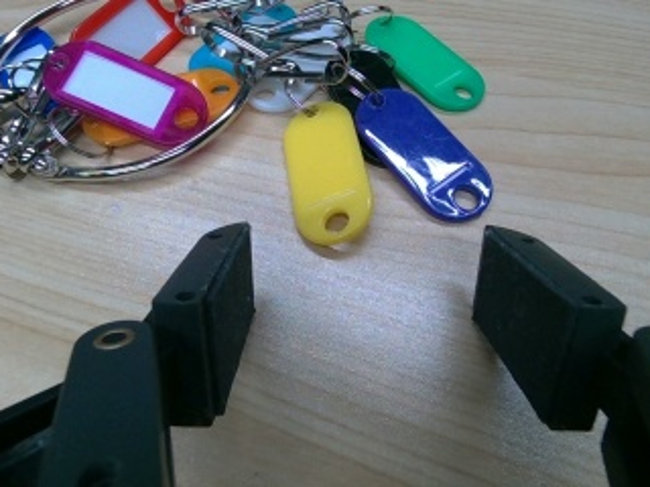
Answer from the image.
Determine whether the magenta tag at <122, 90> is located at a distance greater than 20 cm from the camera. No
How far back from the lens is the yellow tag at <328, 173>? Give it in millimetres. 120 mm
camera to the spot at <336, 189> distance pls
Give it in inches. 4.6 in
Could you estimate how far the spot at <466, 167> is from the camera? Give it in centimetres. 12.3 cm
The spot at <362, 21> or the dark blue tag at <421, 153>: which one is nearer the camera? The dark blue tag at <421, 153>
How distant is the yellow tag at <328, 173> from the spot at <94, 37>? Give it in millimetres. 92 mm
